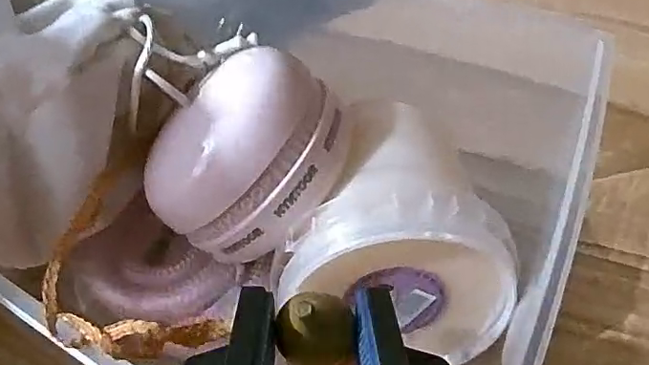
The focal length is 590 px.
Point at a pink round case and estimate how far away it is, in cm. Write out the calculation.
Pixel: (242, 157)
Endpoints: (186, 237), (313, 75)
Size in the image = sqrt((313 - 186)**2 + (237 - 75)**2) = 206 px
Real size ~ 5.5 cm
Distance = focal length * real size / size in the image = 590 * 5.5 / 206 = 15.8 cm
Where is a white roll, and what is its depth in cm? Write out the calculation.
Pixel: (413, 252)
Endpoints: (326, 199), (516, 261)
Size in the image = sqrt((516 - 326)**2 + (261 - 199)**2) = 200 px
Real size ~ 5.1 cm
Distance = focal length * real size / size in the image = 590 * 5.1 / 200 = 15.0 cm
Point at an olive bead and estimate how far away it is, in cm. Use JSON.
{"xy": [307, 325], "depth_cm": 11.5}
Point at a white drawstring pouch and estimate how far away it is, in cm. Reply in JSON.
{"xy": [11, 139], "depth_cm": 14.7}
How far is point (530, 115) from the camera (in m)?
0.208
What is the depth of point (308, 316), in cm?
11.6
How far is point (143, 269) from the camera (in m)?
0.183
